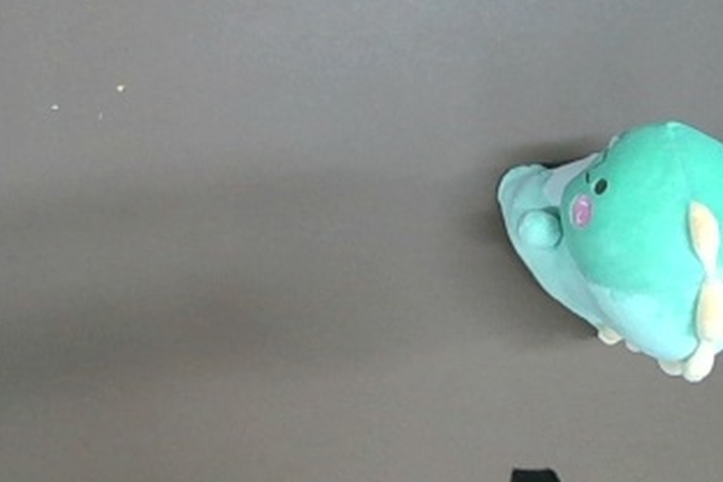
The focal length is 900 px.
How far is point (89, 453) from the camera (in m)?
0.623
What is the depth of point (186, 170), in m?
0.600
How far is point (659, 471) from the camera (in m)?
0.627
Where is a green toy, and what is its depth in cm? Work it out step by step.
Position in the image: (643, 235)
Endpoints: (609, 147), (686, 377)
Span in the image = sqrt((686 - 609)^2 + (377 - 147)^2) = 243 px
True span: about 12.4 cm
Distance from the camera = focal length * true span / span in the image = 900 * 12.4 / 243 = 45.9 cm
